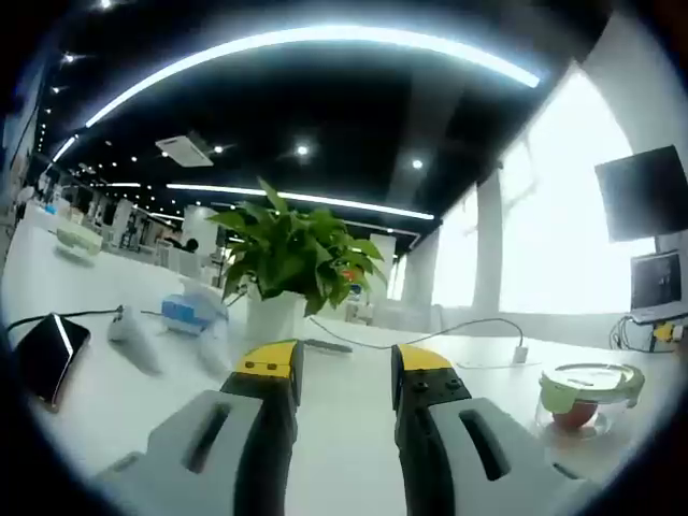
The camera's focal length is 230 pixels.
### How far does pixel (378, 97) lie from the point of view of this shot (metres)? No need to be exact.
2.1 m

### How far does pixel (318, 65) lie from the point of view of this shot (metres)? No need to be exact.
1.7 m

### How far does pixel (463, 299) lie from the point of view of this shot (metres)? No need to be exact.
2.8 m

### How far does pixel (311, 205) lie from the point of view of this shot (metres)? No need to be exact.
4.7 m

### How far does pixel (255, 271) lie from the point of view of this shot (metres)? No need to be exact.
0.4 m

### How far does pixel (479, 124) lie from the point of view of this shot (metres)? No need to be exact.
2.1 m

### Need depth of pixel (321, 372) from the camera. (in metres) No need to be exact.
0.4 m

